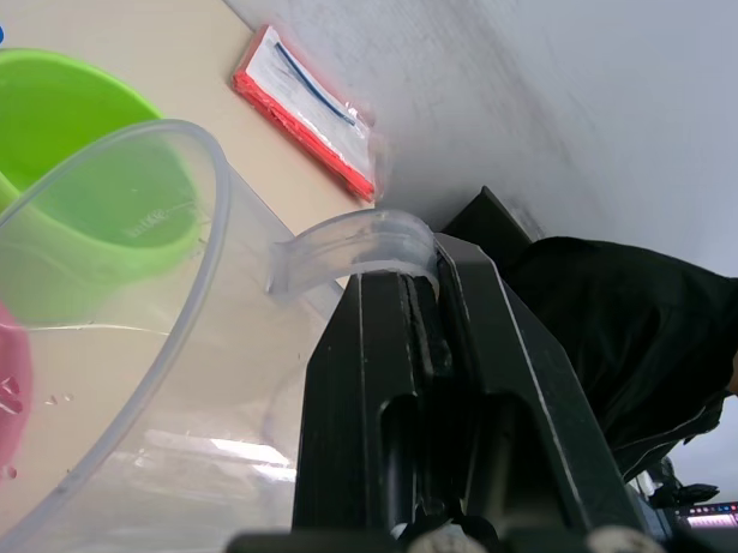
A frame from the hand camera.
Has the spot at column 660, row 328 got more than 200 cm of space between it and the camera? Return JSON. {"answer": false}
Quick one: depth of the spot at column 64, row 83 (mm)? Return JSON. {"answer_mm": 231}
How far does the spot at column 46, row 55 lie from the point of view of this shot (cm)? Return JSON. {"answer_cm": 21.6}
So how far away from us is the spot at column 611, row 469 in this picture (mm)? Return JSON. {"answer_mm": 64}
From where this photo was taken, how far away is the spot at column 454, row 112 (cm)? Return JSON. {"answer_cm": 79.1}
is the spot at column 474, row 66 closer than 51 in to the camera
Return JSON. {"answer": true}
